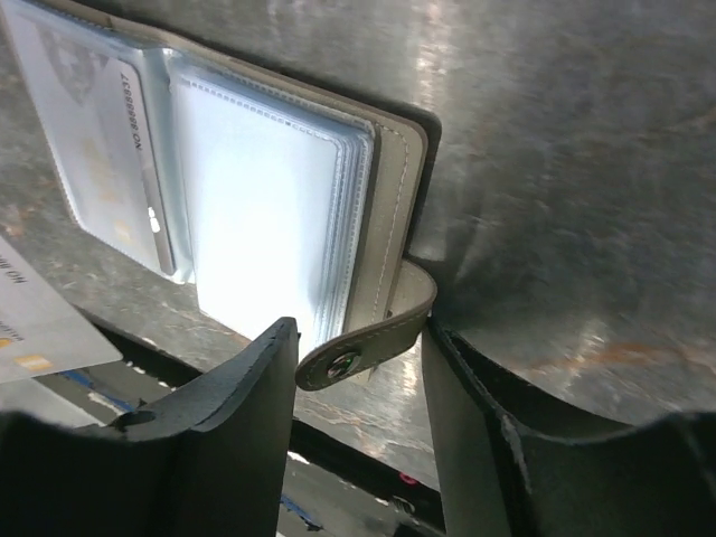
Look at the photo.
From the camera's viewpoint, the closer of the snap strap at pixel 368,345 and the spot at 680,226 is the spot at 680,226.
